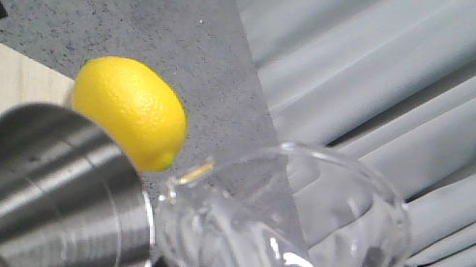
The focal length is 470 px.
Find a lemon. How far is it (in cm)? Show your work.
Pixel: (118, 92)
Edge pixels: (85, 63), (178, 150)
Size in the image = sqrt((178 - 85)**2 + (150 - 63)**2) = 127 px
Physical size ~ 8.3 cm
Distance = focal length * physical size / size in the image = 470 * 8.3 / 127 = 30.7 cm
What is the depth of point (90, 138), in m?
0.11
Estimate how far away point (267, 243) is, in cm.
12.5
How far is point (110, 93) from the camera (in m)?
0.30
